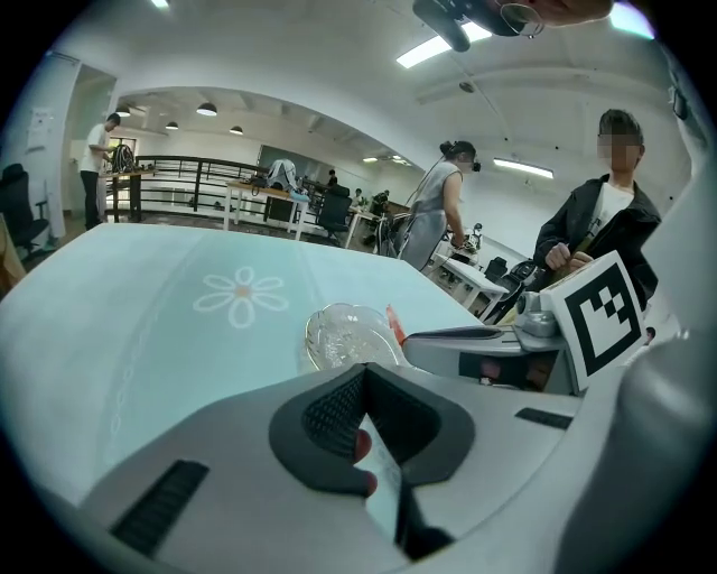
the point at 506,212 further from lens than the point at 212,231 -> yes
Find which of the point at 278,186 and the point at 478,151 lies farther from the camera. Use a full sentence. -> Checking the point at 278,186 against the point at 478,151, the farther from the camera turns out to be the point at 478,151.
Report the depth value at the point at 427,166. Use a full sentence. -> Measured from the camera, the point at 427,166 is 3.03 metres away.
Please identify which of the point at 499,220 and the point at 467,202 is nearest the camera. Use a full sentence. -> Measured from the camera, the closer of the point at 499,220 and the point at 467,202 is the point at 499,220.
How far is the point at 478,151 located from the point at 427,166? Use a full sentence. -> The estimated distance from the point at 427,166 to the point at 478,151 is 1.42 metres.
